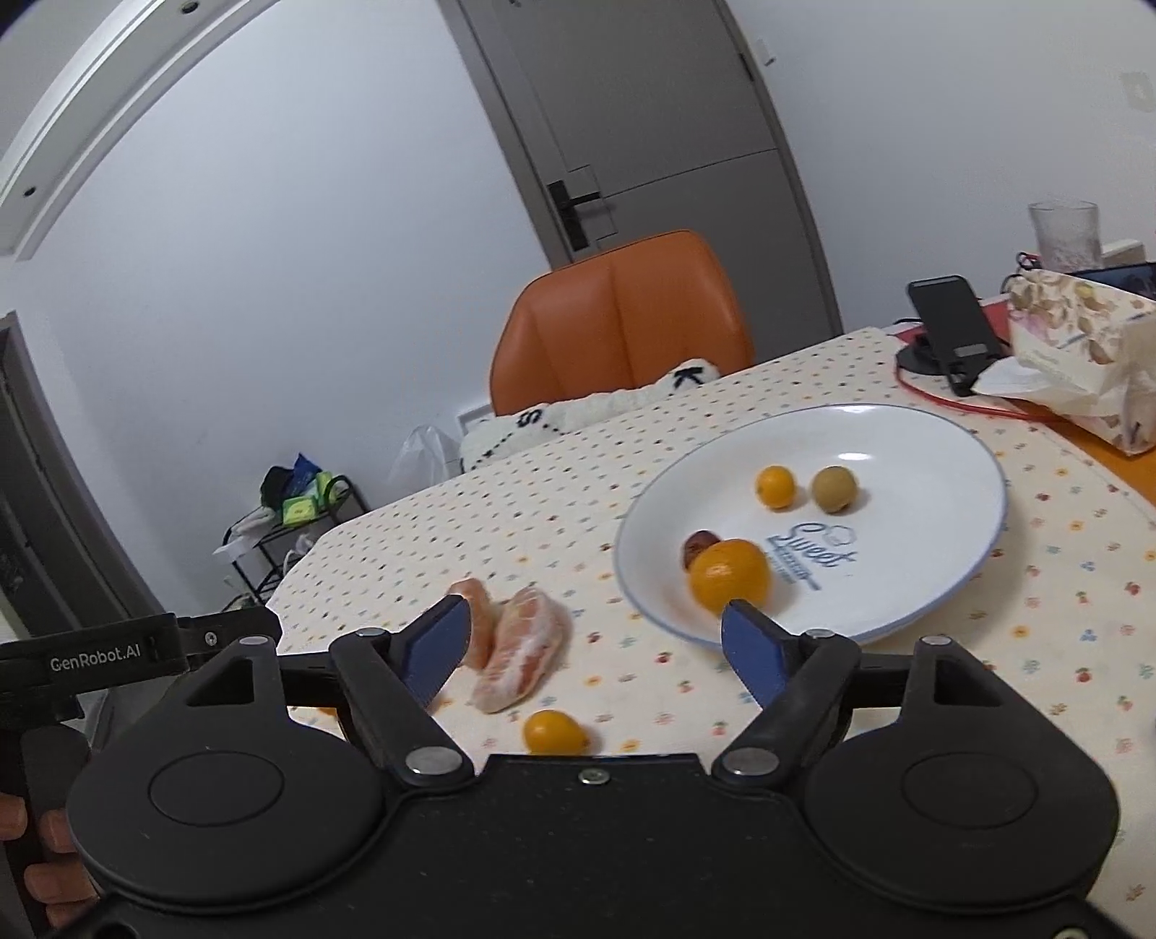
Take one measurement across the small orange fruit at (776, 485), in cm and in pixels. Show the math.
Physical size ≈ 2.7 cm
Opposite edges: (776, 465), (776, 511)
Size in the image = 511 − 465 = 46 px
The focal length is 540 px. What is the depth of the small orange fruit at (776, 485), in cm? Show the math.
Depth = focal length × physical size ÷ size in the image = 540 × 2.7 ÷ 46 = 31.7 cm
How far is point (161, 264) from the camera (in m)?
1.523
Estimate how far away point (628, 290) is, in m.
0.850
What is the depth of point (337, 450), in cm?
188.6
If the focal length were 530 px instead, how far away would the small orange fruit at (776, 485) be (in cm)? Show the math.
Depth = focal length × physical size ÷ size in the image = 530 × 2.7 ÷ 46 = 31.1 cm
